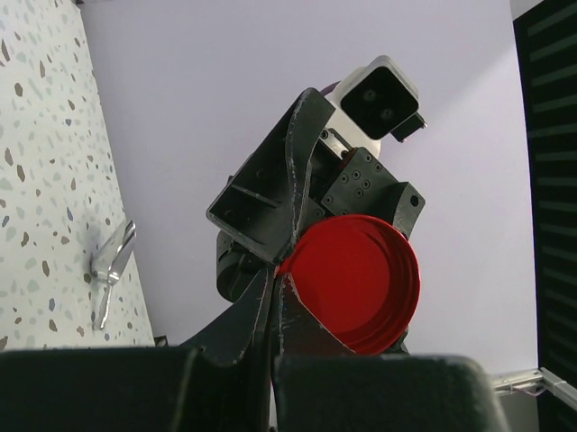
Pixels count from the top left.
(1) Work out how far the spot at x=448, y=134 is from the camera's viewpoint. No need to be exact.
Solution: Approximately 808 mm.
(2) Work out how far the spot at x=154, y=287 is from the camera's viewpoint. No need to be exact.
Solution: Approximately 785 mm.
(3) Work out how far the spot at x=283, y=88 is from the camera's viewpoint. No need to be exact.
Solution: Approximately 769 mm.
